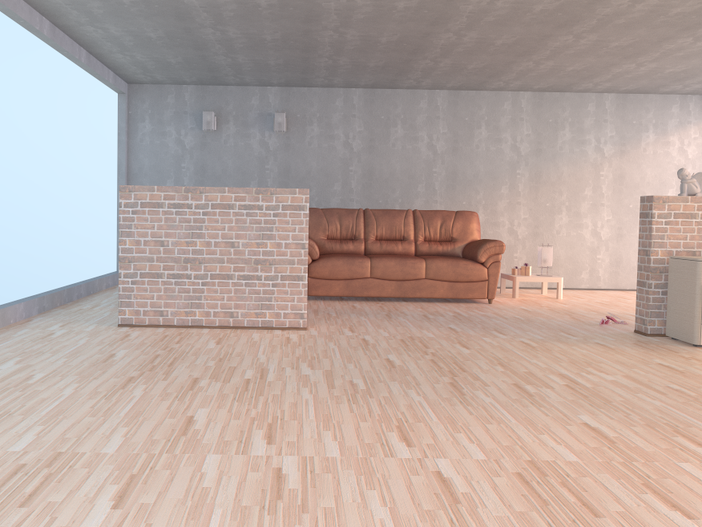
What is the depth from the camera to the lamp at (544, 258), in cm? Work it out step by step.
Edge pixels: (545, 244), (544, 274)
Real size across the view ≈ 34.1 cm
Apparent size = √((545 − 544)² + (274 − 244)²) = 30 px
Focal length ≈ 710 px
Distance = focal length × real size ÷ apparent size = 710 × 34.1 ÷ 30 = 807.0 cm
